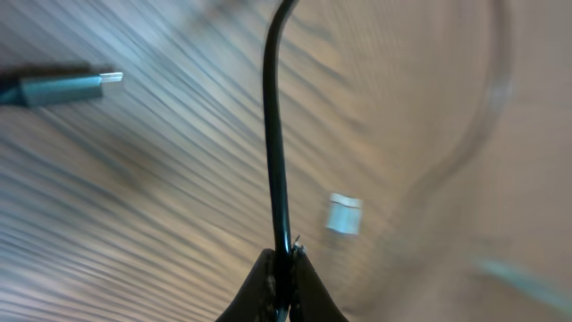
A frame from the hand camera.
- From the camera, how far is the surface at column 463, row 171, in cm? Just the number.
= 42
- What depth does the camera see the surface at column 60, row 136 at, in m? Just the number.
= 0.10
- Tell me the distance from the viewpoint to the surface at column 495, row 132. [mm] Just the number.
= 446
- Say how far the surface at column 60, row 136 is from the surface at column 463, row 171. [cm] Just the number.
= 47
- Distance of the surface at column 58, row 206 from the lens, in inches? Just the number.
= 4
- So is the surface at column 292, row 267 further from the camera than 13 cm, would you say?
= nope
